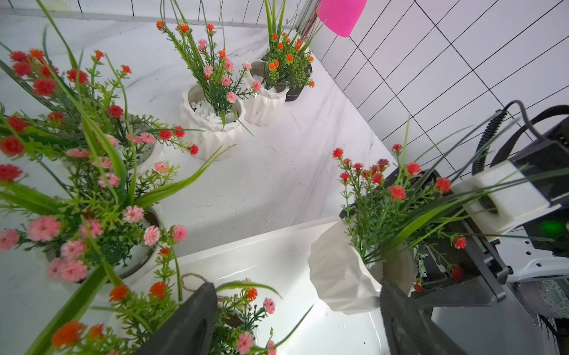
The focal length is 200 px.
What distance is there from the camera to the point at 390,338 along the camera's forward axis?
79 millimetres

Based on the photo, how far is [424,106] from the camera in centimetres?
58.5

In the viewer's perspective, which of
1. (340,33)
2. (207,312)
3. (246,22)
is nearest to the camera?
(207,312)

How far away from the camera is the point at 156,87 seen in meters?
0.333

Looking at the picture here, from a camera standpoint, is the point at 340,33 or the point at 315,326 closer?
the point at 315,326

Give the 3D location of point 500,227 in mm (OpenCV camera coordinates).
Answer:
(128, 29, 123)

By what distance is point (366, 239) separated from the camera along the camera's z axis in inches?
6.68

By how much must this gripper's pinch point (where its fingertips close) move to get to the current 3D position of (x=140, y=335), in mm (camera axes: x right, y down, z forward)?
(-92, 38, 24)

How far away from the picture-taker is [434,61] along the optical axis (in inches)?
21.10

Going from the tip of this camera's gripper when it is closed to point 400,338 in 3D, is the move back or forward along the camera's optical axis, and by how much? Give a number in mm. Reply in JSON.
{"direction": "back", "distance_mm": 25}

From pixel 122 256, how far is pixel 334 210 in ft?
1.134

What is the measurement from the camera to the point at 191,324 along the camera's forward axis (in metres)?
0.078

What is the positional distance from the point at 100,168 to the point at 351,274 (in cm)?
20.1

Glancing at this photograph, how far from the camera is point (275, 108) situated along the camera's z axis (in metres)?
0.388

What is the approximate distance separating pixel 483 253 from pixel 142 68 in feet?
1.645

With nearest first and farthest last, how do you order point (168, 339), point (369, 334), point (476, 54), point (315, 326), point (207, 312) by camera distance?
point (168, 339) < point (207, 312) < point (315, 326) < point (369, 334) < point (476, 54)

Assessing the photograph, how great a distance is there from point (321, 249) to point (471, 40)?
61.1 centimetres

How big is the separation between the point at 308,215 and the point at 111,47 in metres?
0.422

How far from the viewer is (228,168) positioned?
0.336 m

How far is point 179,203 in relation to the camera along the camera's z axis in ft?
0.908

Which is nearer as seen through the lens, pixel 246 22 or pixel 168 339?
pixel 168 339

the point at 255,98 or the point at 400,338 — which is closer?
the point at 400,338

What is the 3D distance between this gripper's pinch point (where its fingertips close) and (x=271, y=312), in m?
0.075

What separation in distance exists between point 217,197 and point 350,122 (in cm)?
44.9

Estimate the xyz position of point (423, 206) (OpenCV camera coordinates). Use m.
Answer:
(0.097, 0.020, 0.151)

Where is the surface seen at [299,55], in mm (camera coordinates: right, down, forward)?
(11, -190, 329)

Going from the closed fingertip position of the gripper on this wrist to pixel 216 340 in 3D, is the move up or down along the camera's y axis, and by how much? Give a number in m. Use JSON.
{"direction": "down", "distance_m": 0.054}
